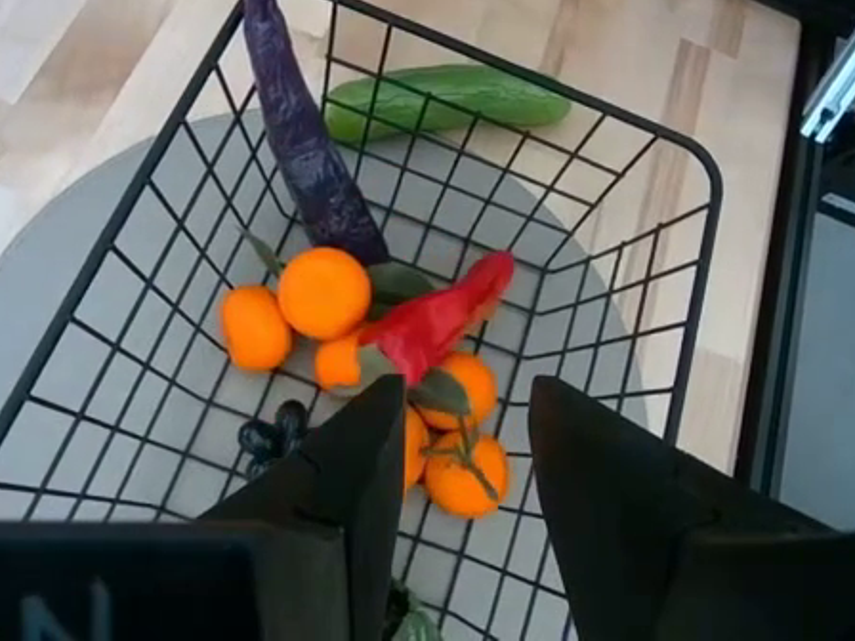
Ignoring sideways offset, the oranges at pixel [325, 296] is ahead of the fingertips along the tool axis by 19.0 centimetres.
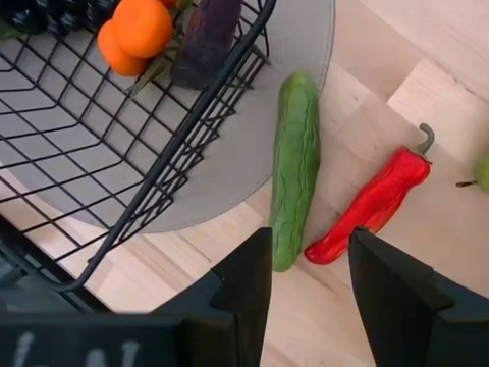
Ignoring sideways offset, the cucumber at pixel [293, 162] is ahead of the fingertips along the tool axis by 14.6 centimetres.
